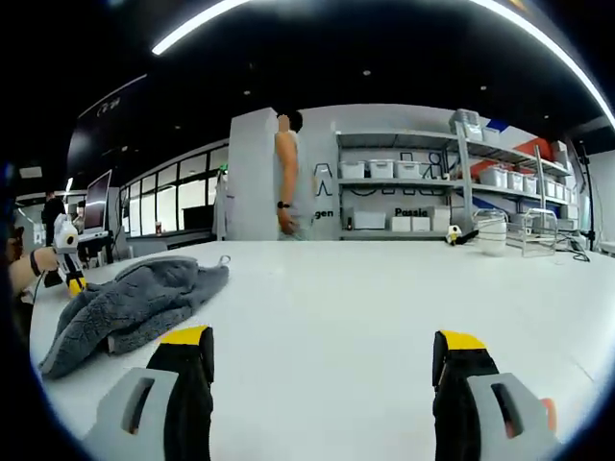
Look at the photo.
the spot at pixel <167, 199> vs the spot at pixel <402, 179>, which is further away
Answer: spot at pixel <167, 199>
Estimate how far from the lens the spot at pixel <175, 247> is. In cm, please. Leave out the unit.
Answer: 205
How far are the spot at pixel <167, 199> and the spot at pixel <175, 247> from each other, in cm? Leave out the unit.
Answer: 301
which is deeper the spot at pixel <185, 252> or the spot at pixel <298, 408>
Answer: spot at pixel <185, 252>
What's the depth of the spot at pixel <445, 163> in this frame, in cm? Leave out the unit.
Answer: 230
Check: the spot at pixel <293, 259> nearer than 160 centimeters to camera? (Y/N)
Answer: Y
